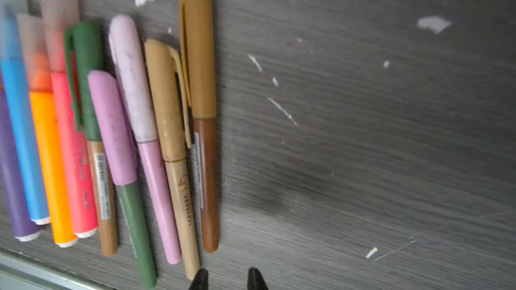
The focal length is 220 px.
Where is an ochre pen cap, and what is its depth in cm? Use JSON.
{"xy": [194, 7], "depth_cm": 9.7}
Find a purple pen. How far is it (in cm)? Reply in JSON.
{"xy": [27, 230], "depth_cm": 15.0}
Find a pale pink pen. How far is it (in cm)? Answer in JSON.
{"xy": [124, 38], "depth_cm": 10.6}
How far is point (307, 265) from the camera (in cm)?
13.8
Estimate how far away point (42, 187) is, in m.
0.137
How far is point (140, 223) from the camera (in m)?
0.137
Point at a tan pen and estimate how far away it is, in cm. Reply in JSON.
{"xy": [162, 55], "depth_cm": 10.5}
